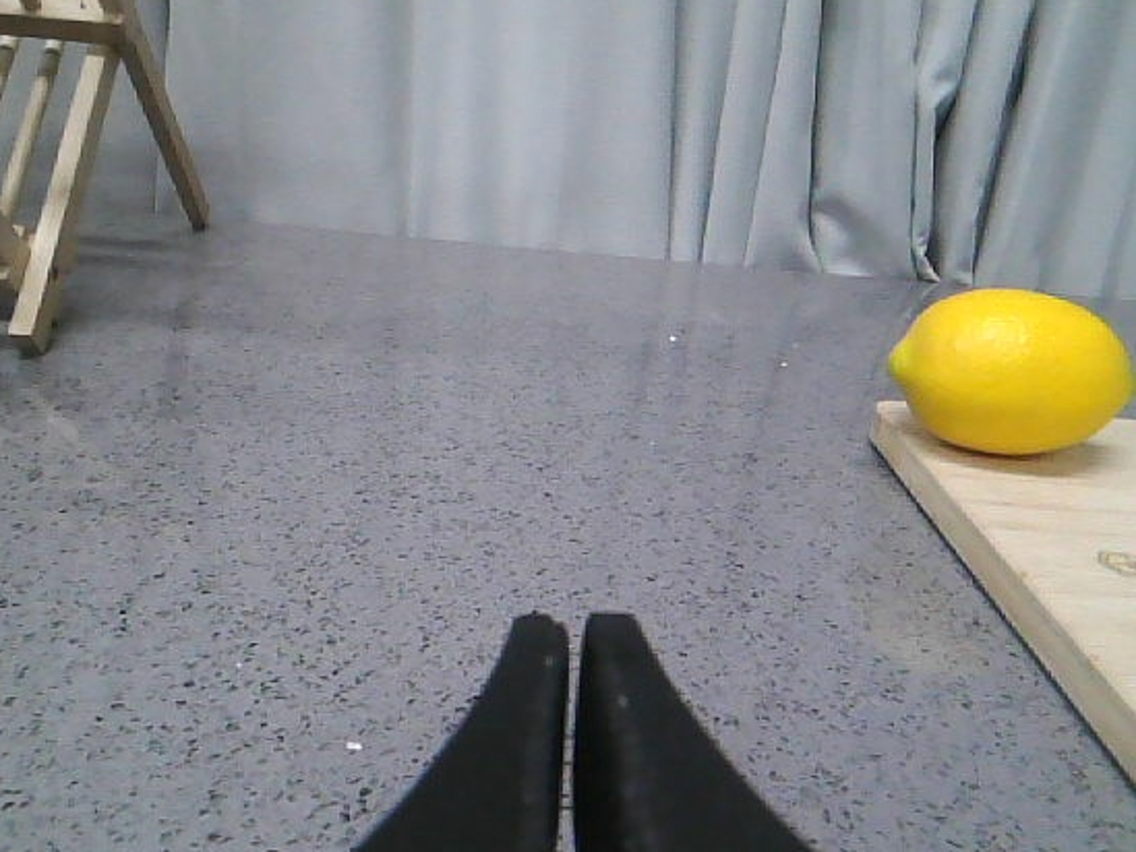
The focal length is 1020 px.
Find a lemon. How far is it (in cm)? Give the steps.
Position in the image: (1004, 371)
Edges: (1011, 290), (1011, 453)
Apparent size = 453 - 290 = 163 px
Physical size ≈ 6.2 cm
Distance = focal length * physical size / apparent size = 1020 * 6.2 / 163 = 38.8 cm
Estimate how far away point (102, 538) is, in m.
0.324
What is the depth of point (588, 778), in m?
0.097
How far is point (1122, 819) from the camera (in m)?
0.246
